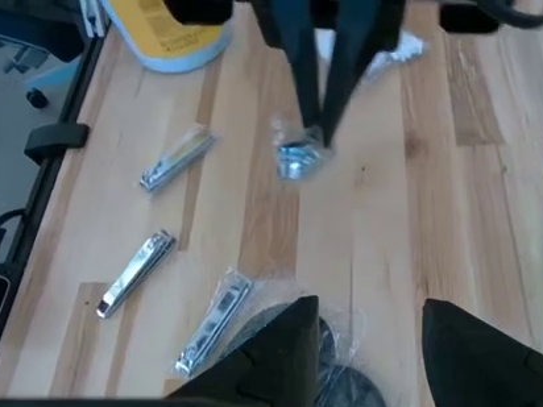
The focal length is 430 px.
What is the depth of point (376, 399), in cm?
27.1
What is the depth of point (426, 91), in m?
0.391
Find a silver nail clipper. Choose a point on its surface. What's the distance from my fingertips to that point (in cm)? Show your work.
Where the fingertips would meet: at (372, 312), depth ≈ 10.9 cm
Silver nail clipper: at (154, 249), depth ≈ 33.7 cm
Ahead = object depth - fingertip depth = 33.7 - 10.9 = 22.8 cm
Right of the fingertips ≈ -14.9 cm
Down from the fingertips ≈ -1.0 cm
Total distance = sqrt(ahead^2 + right^2 + down^2) = sqrt(22.8^2 + (-14.9)^2 + (-1.0)^2) = 27.3 cm
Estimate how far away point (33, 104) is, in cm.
166.1
